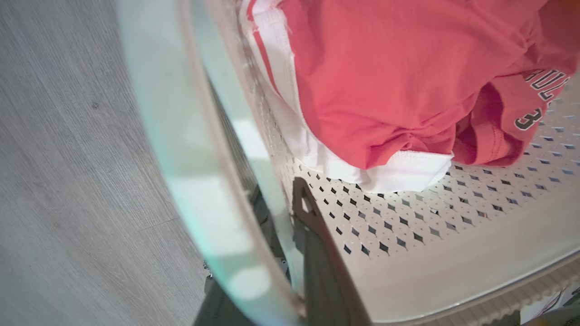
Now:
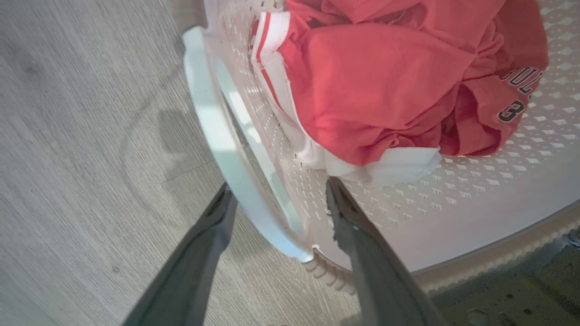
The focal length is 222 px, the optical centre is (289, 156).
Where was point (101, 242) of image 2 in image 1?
[86, 76]
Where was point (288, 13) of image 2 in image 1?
out of view
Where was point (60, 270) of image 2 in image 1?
[44, 103]
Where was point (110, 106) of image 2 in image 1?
out of view
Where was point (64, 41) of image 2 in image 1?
out of view
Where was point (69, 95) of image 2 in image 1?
out of view
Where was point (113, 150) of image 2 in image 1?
out of view
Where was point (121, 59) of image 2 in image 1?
out of view
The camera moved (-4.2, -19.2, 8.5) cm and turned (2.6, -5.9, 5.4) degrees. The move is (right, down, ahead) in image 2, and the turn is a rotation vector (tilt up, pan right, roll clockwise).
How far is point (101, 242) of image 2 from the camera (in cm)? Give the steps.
Match in image 1: (86, 76)
Lens distortion: too large to triangulate
Depth ≈ 27.8 cm
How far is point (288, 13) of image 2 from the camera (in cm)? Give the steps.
Match in image 1: out of view, so can't triangulate
Depth ≈ 16.9 cm
